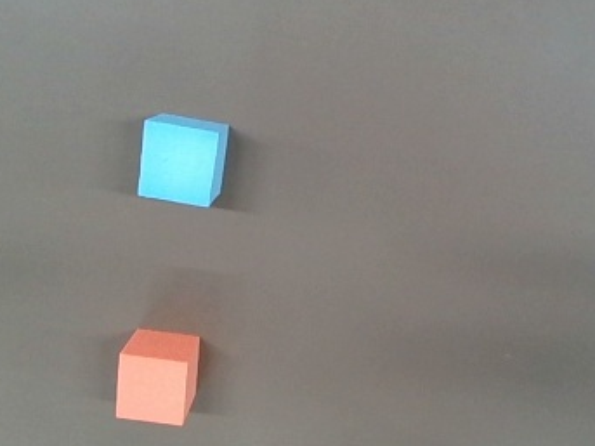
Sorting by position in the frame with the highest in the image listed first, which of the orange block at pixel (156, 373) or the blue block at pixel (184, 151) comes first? The blue block.
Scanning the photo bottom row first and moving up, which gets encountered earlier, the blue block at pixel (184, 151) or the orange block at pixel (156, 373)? The orange block.
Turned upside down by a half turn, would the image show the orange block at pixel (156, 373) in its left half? No.
